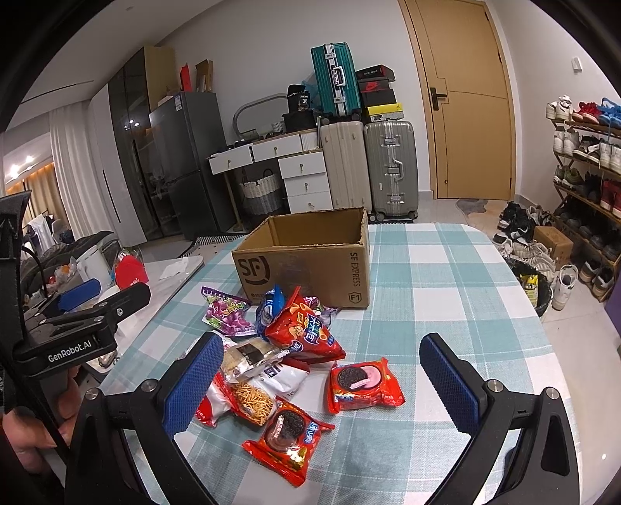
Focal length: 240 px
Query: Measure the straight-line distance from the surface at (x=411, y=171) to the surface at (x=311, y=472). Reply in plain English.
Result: The Euclidean distance from the surface at (x=411, y=171) to the surface at (x=311, y=472) measures 186.9 cm.
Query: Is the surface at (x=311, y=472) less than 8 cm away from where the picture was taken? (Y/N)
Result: N
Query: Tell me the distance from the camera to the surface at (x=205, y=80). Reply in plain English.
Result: From the lens, the surface at (x=205, y=80) is about 177.8 cm away.
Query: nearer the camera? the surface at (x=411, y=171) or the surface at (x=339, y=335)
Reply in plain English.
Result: Out of the surface at (x=411, y=171) and the surface at (x=339, y=335), closest to the camera is the surface at (x=339, y=335).
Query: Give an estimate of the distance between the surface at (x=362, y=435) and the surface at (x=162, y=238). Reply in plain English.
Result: The distance from the surface at (x=362, y=435) to the surface at (x=162, y=238) is 332.3 cm.
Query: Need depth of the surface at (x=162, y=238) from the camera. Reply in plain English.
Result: Relative to the camera, the surface at (x=162, y=238) sits at a depth of 266.6 cm.
